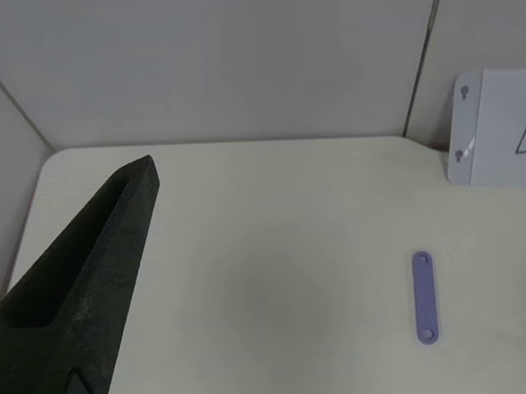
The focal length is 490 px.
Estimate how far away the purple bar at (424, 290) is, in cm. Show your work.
Actual size ≈ 8.8 cm
Opposite edges: (422, 250), (428, 344)
Size in the image = √((428 - 422)² + (344 - 250)²) = 94 px
Distance = focal length · actual size / size in the image = 490 · 8.8 / 94 = 45.9 cm
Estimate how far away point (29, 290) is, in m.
0.080
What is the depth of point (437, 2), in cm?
41.2
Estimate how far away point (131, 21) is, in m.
0.421
